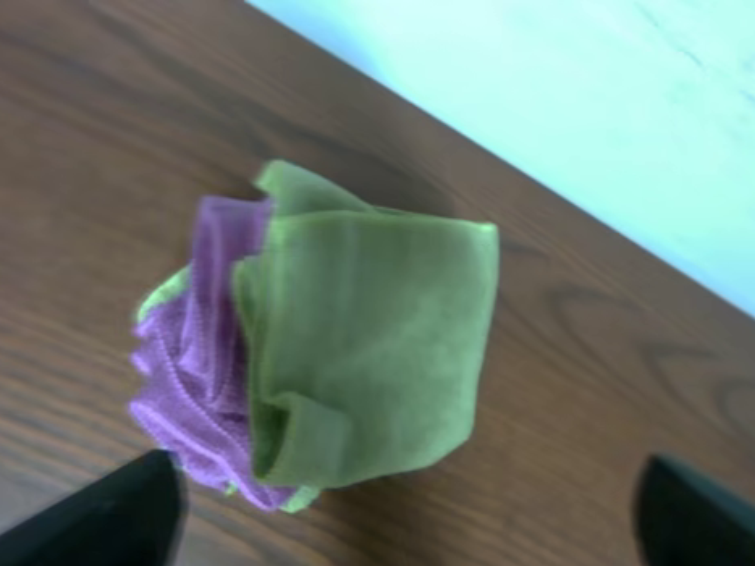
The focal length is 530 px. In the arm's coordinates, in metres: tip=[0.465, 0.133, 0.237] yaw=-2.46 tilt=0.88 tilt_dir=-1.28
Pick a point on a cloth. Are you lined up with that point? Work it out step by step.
Cloth: at (364, 290)
Going straight down, the gripper lands at: (260, 474)
Error right in the picture ≈ 0.039 m
Error up in the picture ≈ 0.081 m
Picture right, in the arm's axes = (cos(yaw), sin(yaw)) = (cos(-2.46), sin(-2.46)) = (-0.777, -0.630)
Picture up, in the arm's axes = (-sin(yaw), cos(yaw)) = (0.630, -0.777)
Move = error right · picture right + error up · picture up = 0.039 · (-0.777, -0.630) + 0.081 · (0.630, -0.777) = (0.021, -0.088) m
Goal = tip + move = (0.465, 0.133) + (0.021, -0.088) = (0.486, 0.045) m
Distance to move = √(0.021² + (-0.088)²) = 0.090 m
Lined up (within 0.02 m)? 0.090 ≥ 0.02, so no
